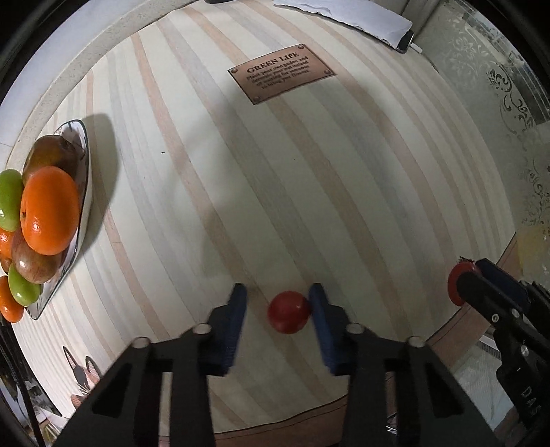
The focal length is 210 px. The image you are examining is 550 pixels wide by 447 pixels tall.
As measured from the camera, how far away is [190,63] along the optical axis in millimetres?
128

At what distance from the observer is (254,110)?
127 millimetres

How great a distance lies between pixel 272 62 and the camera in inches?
4.98

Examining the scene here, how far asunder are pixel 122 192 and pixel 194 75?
0.367ft

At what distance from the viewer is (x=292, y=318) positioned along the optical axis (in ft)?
0.36

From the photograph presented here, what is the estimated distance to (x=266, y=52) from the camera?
0.416 feet

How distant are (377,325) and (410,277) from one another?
1.61 inches

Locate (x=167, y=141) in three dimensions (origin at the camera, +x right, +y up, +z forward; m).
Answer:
(-0.079, 0.067, 0.128)

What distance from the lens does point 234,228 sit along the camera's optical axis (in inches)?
4.99

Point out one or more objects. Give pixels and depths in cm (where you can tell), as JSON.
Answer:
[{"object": "small red tomato", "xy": [288, 312], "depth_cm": 11.2}, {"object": "white plate", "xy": [85, 210]}]

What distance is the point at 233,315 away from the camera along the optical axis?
3.41 inches

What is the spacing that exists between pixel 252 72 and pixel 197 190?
10.2 cm

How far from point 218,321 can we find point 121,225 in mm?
113

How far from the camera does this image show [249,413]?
126 millimetres

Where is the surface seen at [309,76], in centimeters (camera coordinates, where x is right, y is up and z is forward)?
(2.5, 11.9, 12.6)
